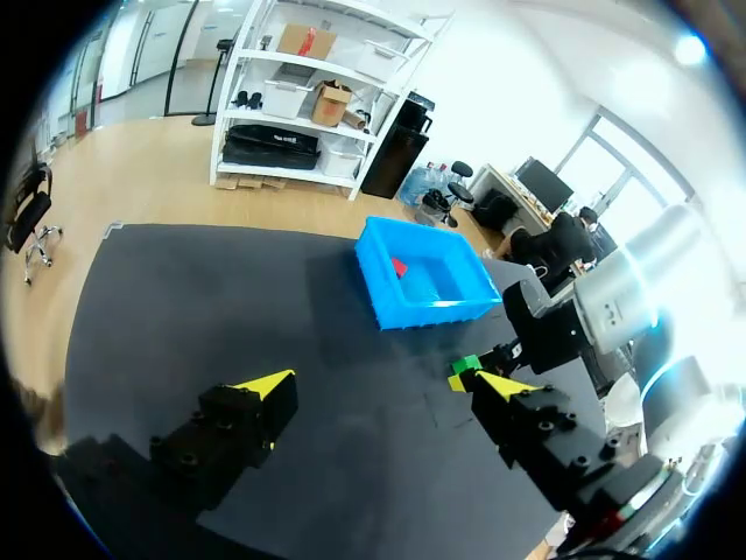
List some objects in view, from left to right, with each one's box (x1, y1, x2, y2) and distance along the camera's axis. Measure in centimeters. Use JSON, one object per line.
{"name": "cardboard box", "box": [214, 174, 238, 190], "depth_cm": 133.0}
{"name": "white metal shelf", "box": [217, 156, 356, 189], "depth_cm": 161.6}
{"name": "white metal shelf", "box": [223, 108, 376, 142], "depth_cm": 133.3}
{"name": "black bag", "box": [223, 139, 318, 170], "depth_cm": 123.4}
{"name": "black bag", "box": [227, 125, 318, 154], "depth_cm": 132.1}
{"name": "cardboard box", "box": [237, 175, 263, 189], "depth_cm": 140.4}
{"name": "white plastic storage box", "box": [262, 80, 312, 119], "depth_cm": 102.6}
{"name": "cardboard box", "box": [262, 176, 288, 190], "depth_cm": 154.2}
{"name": "cardboard box", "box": [311, 79, 352, 126], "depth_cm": 114.6}
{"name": "white plastic storage box", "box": [318, 134, 364, 178], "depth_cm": 158.3}
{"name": "blue plastic bin", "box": [356, 217, 502, 330], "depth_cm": 44.3}
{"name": "large water bottle", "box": [399, 162, 434, 206], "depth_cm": 209.8}
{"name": "black computer monitor", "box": [516, 159, 573, 214], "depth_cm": 201.7}

